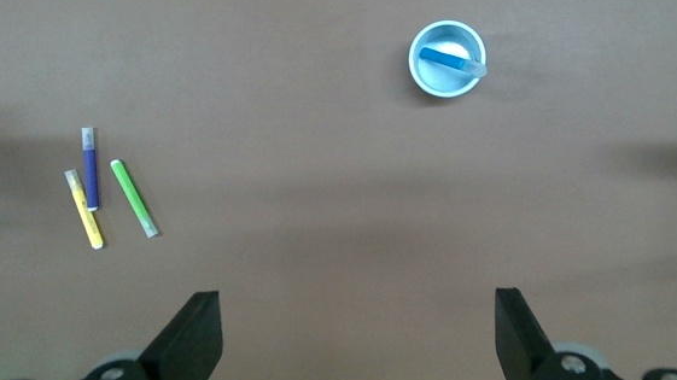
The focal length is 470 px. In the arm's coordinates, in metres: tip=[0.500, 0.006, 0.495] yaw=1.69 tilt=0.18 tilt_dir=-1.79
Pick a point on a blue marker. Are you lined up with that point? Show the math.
Blue marker: at (451, 60)
Where the gripper would land: (439, 152)
Offset right in the picture ~ 0.020 m
Offset up in the picture ~ 0.120 m
Picture right, in the arm's axes = (cos(yaw), sin(yaw)) = (cos(1.69), sin(1.69)) = (-0.119, 0.993)
Picture up, in the arm's axes = (-sin(yaw), cos(yaw)) = (-0.993, -0.119)
Move = offset right * picture right + offset up * picture up = 0.020 * (-0.119, 0.993) + 0.120 * (-0.993, -0.119) = (-0.122, 0.006) m
Goal = tip + move = (0.500, 0.006) + (-0.122, 0.006) = (0.378, 0.012) m
Length of the move = sqrt((-0.122)**2 + 0.006**2) = 0.122 m
Lined up (within 0.02 m)? 0.122 >= 0.02, so no
